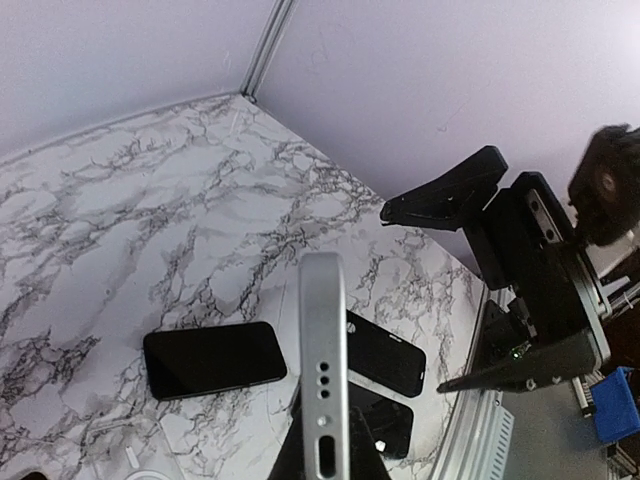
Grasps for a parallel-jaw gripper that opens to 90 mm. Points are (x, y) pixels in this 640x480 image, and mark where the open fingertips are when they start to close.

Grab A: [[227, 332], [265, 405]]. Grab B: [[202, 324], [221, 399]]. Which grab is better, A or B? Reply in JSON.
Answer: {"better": "B", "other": "finger_hits_object"}

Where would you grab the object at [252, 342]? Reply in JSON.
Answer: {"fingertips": [[206, 322], [227, 400]]}

